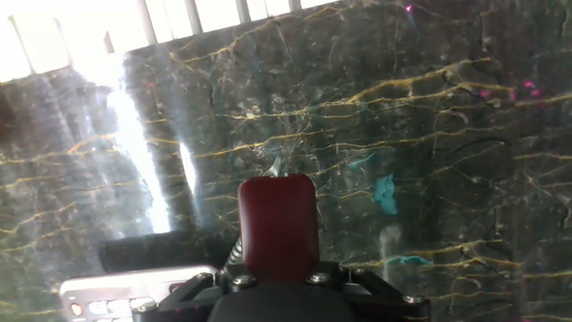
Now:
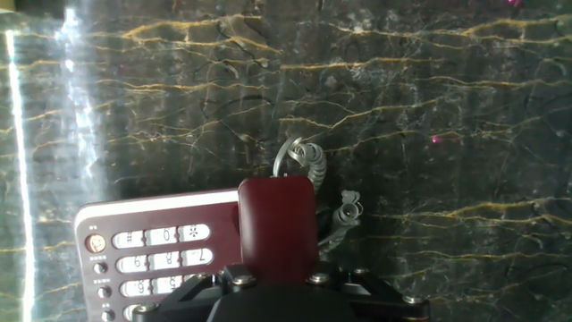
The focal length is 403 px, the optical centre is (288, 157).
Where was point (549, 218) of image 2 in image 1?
[482, 260]
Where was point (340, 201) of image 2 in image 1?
hidden
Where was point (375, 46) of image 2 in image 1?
[269, 126]
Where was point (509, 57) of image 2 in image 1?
[401, 116]
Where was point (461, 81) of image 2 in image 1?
[358, 145]
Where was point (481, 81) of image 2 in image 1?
[377, 142]
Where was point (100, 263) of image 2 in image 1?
out of view
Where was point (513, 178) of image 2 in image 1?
[433, 226]
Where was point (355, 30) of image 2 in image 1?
[247, 116]
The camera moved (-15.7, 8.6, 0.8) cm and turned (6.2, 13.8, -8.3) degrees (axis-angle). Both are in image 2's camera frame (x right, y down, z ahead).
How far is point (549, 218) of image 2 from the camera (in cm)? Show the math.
Match in image 1: (482, 260)
Lens distortion: small
Corrected for the turn = (482, 260) rotated by (-6.2, -13.8, 8.3) degrees = (359, 317)
Parallax in x = 359 - 549 = -190 px
Pixels from centre = 359 - 288 = 71 px
Depth = (focal length * move right - pixels from centre * move ahead) / parallax = (403 * (-15.7) - 71 * 0.8) / (-190) = (-6327.1 - 56.8) / (-190) = -6383.9 / (-190) = 33.6 cm
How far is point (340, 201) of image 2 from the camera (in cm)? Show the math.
Match in image 1: hidden, so can't triangulate
Depth by eye: about 33.1 cm
